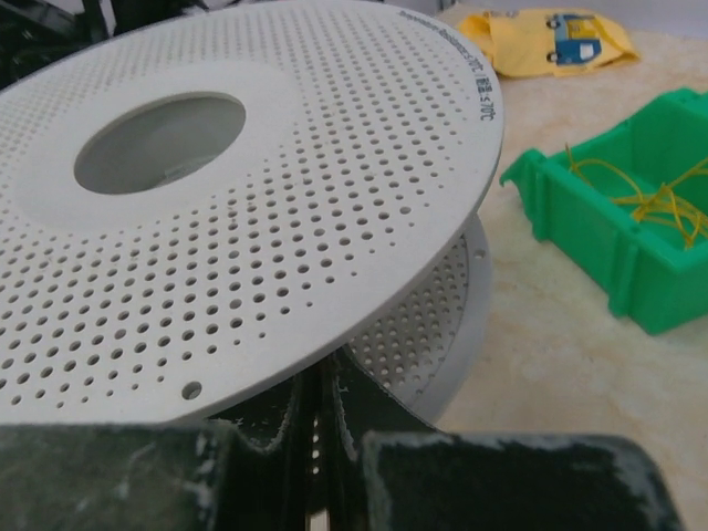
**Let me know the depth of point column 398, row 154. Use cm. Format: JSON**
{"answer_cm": 11.3}

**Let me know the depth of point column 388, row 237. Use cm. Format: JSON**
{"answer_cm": 9.5}

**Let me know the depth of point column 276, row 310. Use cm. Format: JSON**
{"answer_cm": 8.7}

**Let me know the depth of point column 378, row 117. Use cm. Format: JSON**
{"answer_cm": 12.5}

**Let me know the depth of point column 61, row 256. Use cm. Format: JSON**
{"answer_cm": 10.8}

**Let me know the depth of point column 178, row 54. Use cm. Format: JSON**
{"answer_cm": 17.6}

